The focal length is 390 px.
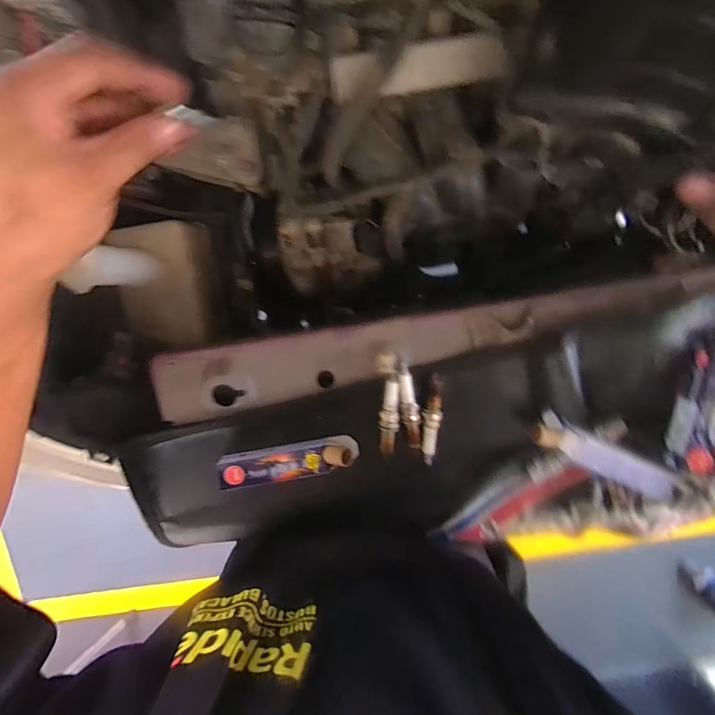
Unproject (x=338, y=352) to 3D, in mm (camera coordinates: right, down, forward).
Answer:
(-17, -5, 344)

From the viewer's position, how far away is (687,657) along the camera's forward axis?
1590mm

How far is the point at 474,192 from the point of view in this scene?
39.9 centimetres

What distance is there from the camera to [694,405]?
0.32 m

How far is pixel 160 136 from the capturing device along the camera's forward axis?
228mm

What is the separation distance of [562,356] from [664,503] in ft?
0.55

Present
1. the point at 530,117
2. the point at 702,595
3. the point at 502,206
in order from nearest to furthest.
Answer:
the point at 530,117, the point at 502,206, the point at 702,595

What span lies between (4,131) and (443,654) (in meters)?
0.36

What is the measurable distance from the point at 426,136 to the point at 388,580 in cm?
38.8

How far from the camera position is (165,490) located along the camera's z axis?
14.53 inches

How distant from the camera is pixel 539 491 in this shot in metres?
0.34

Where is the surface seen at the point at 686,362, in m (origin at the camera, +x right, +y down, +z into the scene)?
(0.272, 0.004, 0.325)

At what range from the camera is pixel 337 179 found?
0.39 metres

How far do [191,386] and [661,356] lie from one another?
0.40 m

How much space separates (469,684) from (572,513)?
189mm

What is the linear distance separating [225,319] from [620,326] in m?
0.44

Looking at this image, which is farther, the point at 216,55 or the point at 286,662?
the point at 216,55

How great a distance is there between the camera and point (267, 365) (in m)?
0.34

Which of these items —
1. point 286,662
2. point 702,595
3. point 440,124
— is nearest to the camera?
point 286,662

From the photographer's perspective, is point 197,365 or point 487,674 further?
point 197,365

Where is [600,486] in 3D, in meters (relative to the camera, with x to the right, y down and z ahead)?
(0.216, 0.115, 0.350)

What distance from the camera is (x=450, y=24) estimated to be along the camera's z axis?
0.34 metres
